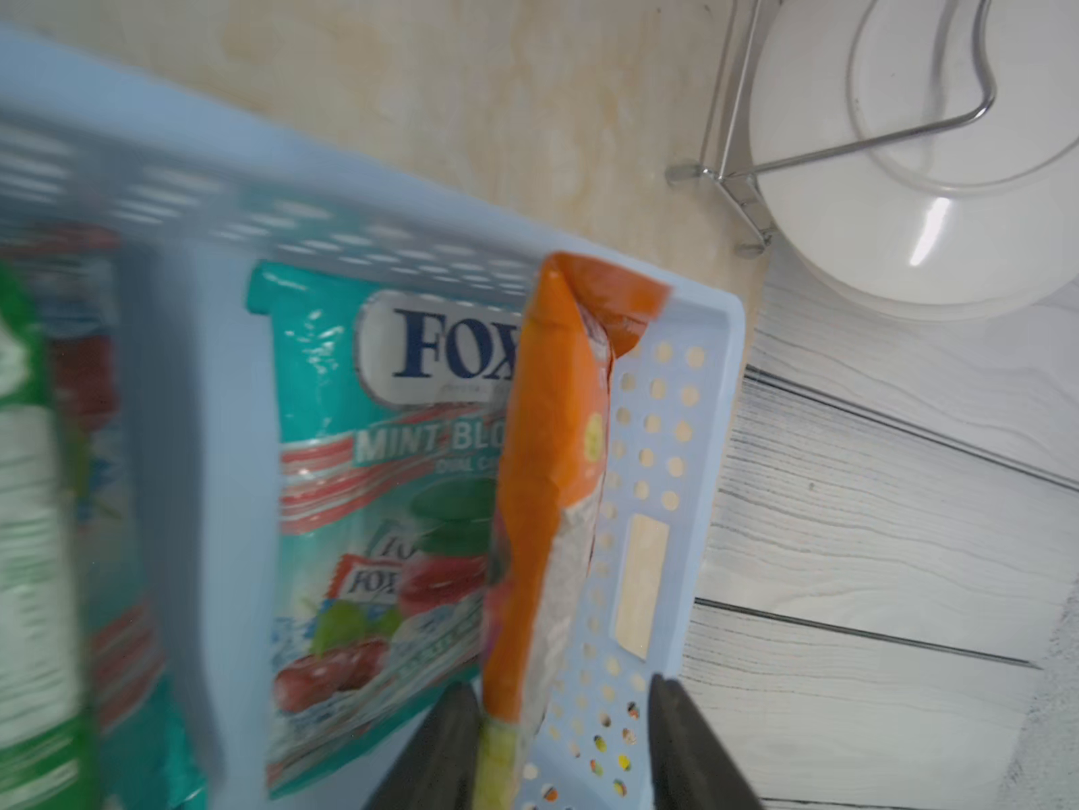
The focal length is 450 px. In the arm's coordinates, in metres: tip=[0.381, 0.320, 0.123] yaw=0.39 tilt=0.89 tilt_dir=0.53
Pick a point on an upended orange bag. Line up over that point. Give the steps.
Upended orange bag: pixel (551, 455)
Spot straight below the gripper: (374, 544)
Error right in the picture ~ -0.002 m
Error up in the picture ~ 0.050 m
Picture right, in the arm's axes = (cos(yaw), sin(yaw)) = (cos(0.39), sin(0.39)) = (0.925, 0.380)
Picture up, in the arm's axes = (-sin(yaw), cos(yaw)) = (-0.380, 0.925)
Move = error right * picture right + error up * picture up = -0.002 * (0.925, 0.380) + 0.050 * (-0.380, 0.925) = (-0.021, 0.045) m
Target = tip + move = (0.381, 0.320) + (-0.021, 0.045) = (0.360, 0.365) m
Distance to move = sqrt((-0.021)**2 + 0.045**2) = 0.050 m
Lined up before the move (within 0.02 m)? 0.050 >= 0.02, so no
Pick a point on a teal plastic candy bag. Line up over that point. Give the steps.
Teal plastic candy bag: pixel (374, 491)
Spot straight below the gripper: (374, 544)
Error right in the picture ~ 0.001 m
Error up in the picture ~ 0.017 m
Picture right, in the arm's axes = (cos(yaw), sin(yaw)) = (cos(0.39), sin(0.39)) = (0.925, 0.380)
Picture up, in the arm's axes = (-sin(yaw), cos(yaw)) = (-0.380, 0.925)
Move = error right * picture right + error up * picture up = 0.001 * (0.925, 0.380) + 0.017 * (-0.380, 0.925) = (-0.006, 0.016) m
Target = tip + move = (0.381, 0.320) + (-0.006, 0.016) = (0.375, 0.336) m
Distance to move = sqrt((-0.006)**2 + 0.016**2) = 0.017 m
Lined up before the move (within 0.02 m)? 0.017 < 0.02, so yes
